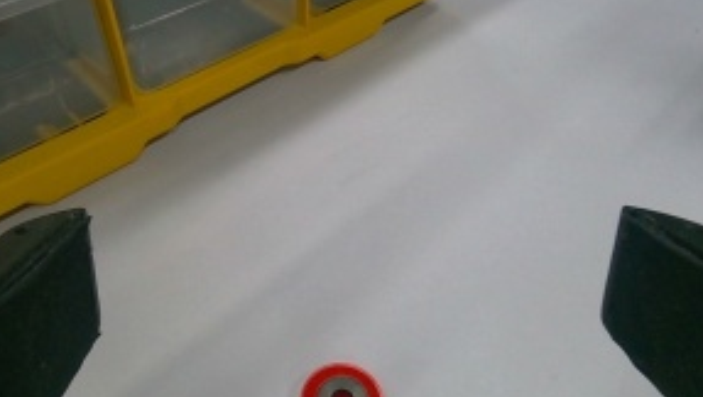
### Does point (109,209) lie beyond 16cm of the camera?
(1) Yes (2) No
1

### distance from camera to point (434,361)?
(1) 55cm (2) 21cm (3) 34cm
2

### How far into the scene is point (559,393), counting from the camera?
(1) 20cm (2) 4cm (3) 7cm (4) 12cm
1

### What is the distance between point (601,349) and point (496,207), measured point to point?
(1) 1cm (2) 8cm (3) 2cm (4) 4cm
2

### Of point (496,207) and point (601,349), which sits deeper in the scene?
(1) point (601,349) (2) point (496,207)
2

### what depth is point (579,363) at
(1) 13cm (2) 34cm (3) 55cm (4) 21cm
4

